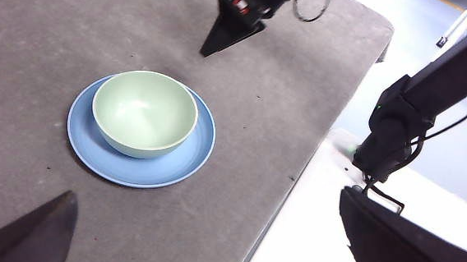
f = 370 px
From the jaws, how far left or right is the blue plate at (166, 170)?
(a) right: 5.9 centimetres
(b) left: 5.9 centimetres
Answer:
b
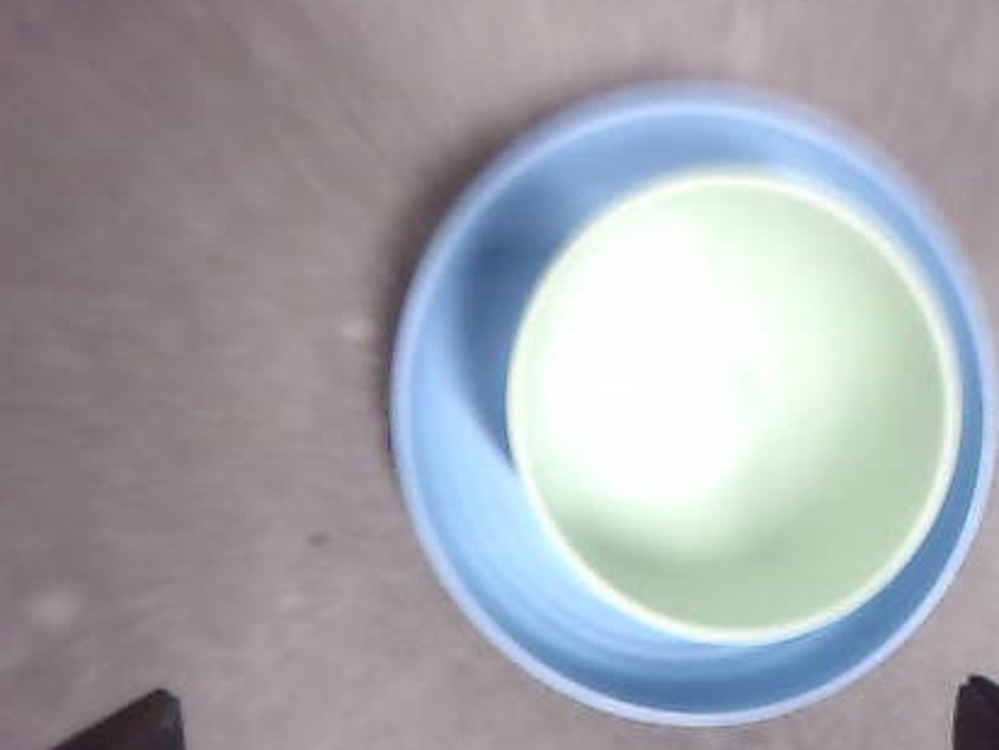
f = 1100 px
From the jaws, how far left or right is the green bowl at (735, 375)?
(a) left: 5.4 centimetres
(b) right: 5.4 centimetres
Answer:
b
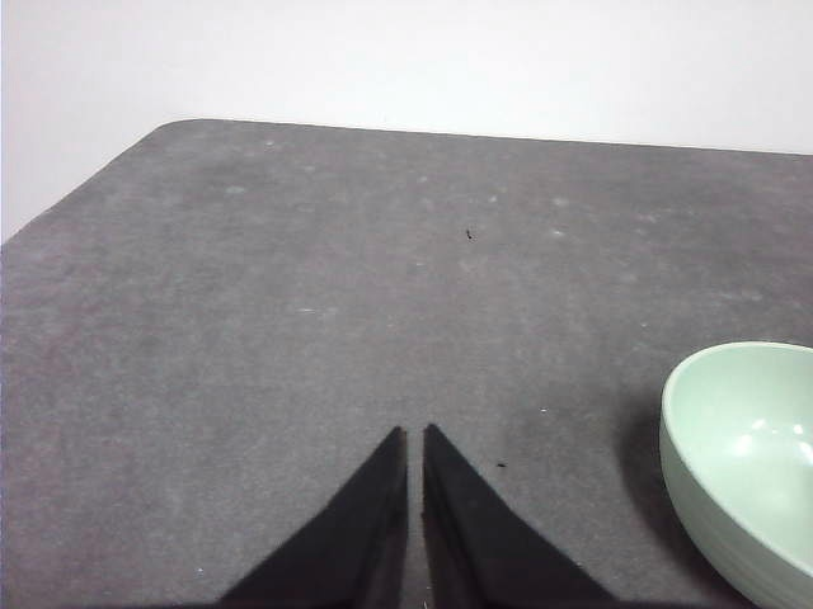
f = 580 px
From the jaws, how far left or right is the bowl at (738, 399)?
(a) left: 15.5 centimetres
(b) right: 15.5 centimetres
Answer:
b
